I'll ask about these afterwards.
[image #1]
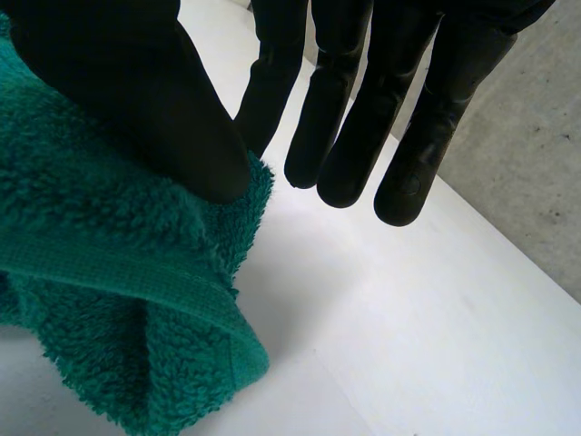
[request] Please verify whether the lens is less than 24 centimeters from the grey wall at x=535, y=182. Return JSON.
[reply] {"answer": false}
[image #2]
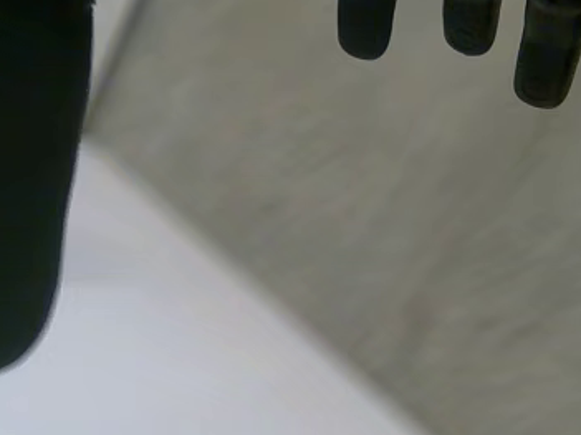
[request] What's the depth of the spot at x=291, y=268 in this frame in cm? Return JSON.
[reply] {"answer_cm": 82.0}
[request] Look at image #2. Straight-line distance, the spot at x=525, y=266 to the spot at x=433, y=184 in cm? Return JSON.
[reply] {"answer_cm": 13.8}
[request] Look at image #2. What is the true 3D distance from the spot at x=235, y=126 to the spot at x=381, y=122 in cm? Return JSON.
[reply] {"answer_cm": 21.0}
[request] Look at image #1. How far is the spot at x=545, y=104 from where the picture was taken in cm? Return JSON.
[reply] {"answer_cm": 54.7}
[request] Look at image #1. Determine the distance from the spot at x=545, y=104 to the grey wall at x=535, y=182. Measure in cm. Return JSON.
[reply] {"answer_cm": 11.9}
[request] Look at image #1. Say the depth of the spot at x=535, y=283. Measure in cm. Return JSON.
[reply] {"answer_cm": 51.0}
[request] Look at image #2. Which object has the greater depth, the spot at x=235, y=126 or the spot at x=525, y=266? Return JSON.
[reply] {"answer": "spot at x=235, y=126"}
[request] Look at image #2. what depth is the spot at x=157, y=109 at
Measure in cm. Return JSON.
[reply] {"answer_cm": 95.7}
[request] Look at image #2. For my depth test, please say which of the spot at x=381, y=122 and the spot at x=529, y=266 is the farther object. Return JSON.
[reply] {"answer": "spot at x=381, y=122"}
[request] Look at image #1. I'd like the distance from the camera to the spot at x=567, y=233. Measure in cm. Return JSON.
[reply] {"answer_cm": 55.0}
